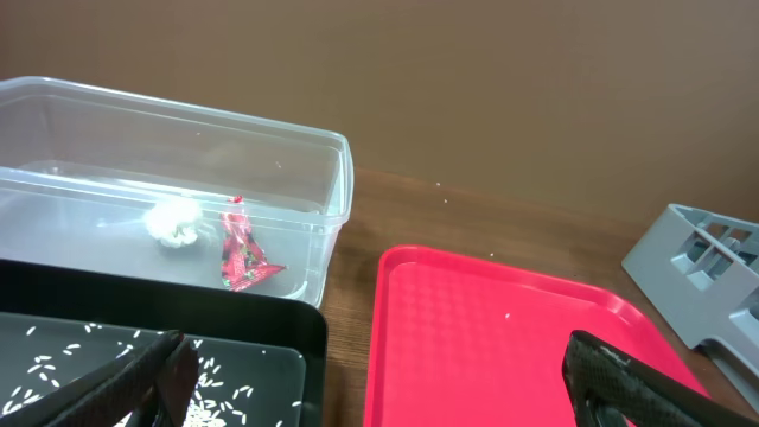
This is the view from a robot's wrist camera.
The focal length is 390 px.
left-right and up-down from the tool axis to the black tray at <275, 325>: 8cm to the left; 13cm down
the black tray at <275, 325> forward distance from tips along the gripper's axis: 15cm
